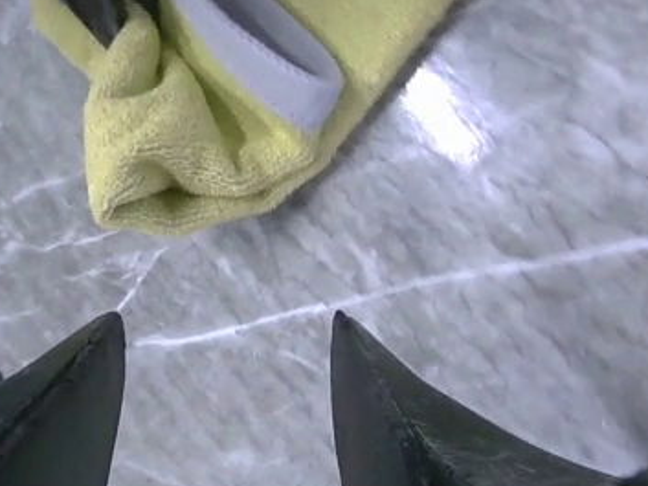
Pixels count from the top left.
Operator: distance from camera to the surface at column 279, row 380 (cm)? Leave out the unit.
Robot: 26.8
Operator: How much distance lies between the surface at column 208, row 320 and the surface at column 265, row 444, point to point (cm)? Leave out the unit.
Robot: 5.3
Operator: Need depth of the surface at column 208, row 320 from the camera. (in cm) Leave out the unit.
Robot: 28.1
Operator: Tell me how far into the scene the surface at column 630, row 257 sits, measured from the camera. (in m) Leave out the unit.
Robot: 0.198
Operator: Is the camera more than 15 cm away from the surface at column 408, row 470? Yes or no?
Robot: No
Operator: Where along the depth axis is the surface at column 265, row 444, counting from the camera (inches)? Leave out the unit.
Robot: 10.9
